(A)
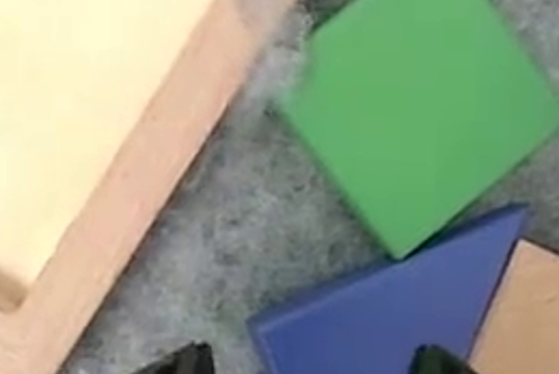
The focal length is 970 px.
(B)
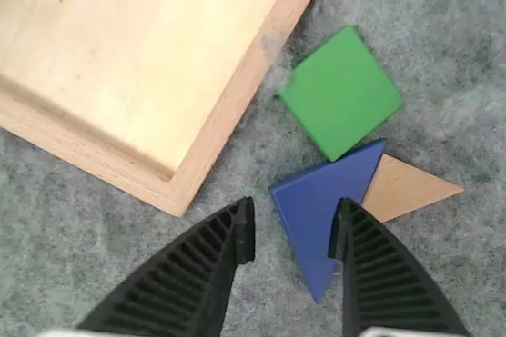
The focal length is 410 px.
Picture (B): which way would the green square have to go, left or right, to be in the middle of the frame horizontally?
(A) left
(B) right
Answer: A
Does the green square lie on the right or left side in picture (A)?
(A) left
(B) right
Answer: B
